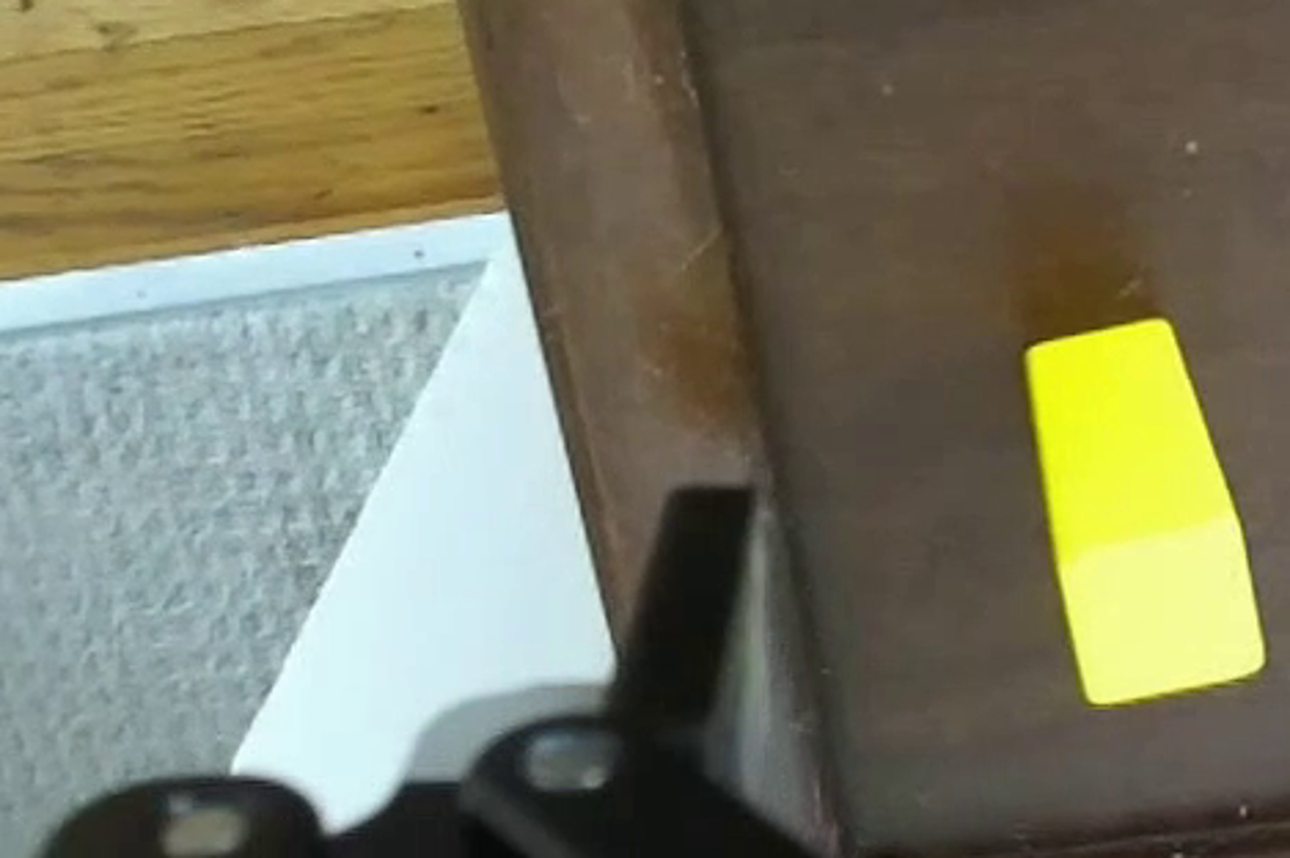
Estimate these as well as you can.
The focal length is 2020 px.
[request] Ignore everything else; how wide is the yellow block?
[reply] 2.7 cm
